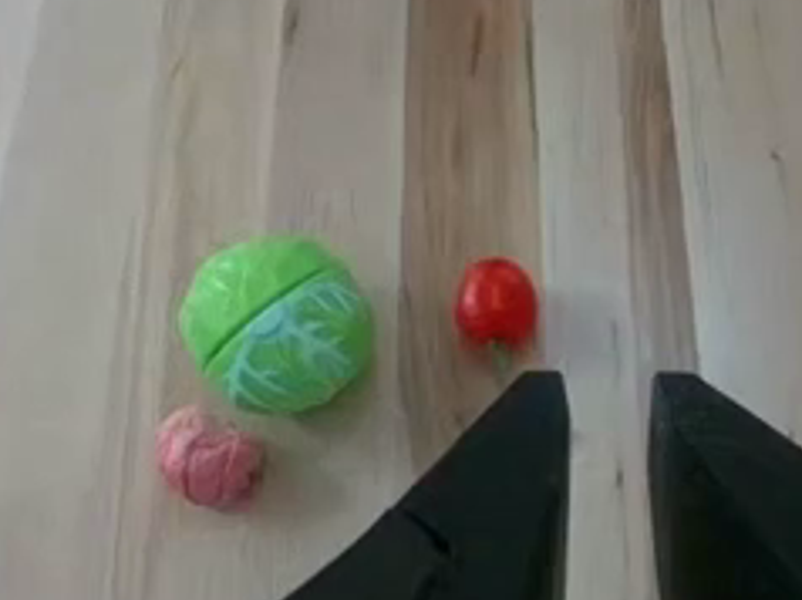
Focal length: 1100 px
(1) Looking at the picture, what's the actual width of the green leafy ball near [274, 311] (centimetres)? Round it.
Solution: ~4 cm
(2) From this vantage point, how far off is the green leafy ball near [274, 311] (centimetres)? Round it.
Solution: ~28 cm
